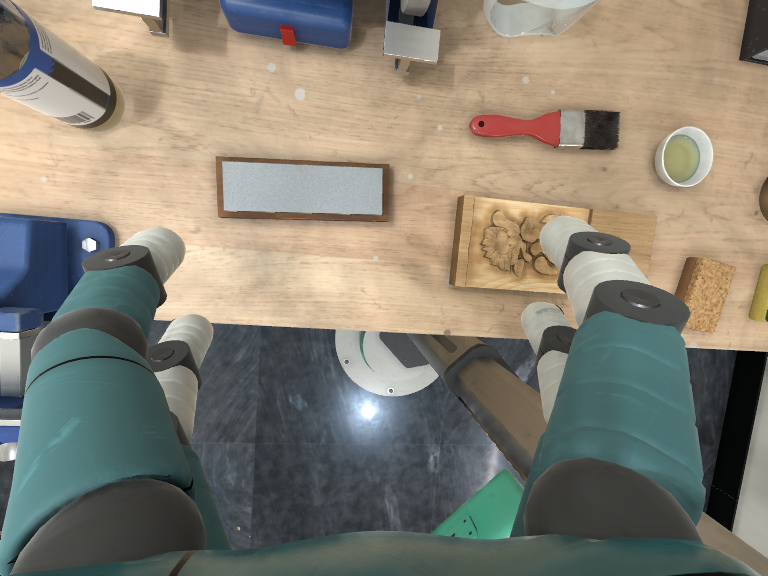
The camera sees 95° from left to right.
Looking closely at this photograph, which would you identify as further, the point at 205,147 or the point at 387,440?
the point at 387,440

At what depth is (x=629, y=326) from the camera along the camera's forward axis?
0.066 metres

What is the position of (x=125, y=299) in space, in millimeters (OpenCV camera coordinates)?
(-61, 3, 82)

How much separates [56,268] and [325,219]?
321 mm

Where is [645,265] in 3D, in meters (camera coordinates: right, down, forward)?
(0.389, -0.034, 0.522)

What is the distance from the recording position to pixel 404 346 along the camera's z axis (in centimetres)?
127.2

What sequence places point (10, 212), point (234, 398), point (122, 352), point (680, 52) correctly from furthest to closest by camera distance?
point (234, 398)
point (680, 52)
point (10, 212)
point (122, 352)

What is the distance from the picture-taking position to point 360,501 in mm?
1487

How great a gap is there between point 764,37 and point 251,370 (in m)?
1.528

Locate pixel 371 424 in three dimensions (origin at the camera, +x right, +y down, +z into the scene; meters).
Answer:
(-0.052, 0.567, 1.455)

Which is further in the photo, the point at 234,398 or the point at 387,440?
the point at 387,440

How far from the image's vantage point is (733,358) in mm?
1652

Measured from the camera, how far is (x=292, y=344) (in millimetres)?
1374

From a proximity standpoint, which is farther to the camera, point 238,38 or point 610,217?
point 610,217

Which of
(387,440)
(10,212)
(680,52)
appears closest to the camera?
(10,212)

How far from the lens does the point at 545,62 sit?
496 millimetres

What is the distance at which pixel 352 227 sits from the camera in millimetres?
487

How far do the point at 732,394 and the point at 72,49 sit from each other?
8.101ft

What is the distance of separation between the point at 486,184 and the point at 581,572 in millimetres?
521

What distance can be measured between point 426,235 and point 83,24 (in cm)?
49.1

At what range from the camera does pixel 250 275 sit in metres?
0.477

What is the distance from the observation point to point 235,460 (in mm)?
1397

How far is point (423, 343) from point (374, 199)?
0.490 meters
